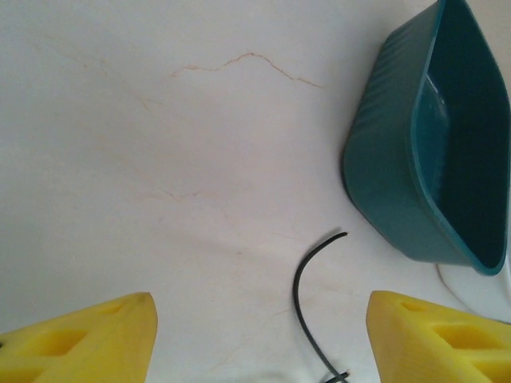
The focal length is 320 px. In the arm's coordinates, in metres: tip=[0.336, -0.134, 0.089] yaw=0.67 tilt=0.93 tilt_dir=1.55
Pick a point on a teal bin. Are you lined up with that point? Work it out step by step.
Teal bin: pixel (399, 160)
Where the gripper would land if it went straight down: (162, 290)
Gap right in the image ≈ 0.125 m
Gap up in the image ≈ 0.074 m
Image right, in the arm's axes = (cos(yaw), sin(yaw)) = (cos(0.67), sin(0.67)) = (0.784, 0.621)
Image up, in the arm's axes = (-sin(yaw), cos(yaw)) = (-0.621, 0.784)
Move = gap right × image right + gap up × image up = 0.125 × (0.784, 0.621) + 0.074 × (-0.621, 0.784) = (0.052, 0.136) m
Goal = tip + move = (0.336, -0.134) + (0.052, 0.136) = (0.388, 0.002) m
Distance to move = √(0.052² + 0.136²) = 0.146 m
Lined up (within 0.02 m)? 0.146 ≥ 0.02, so no
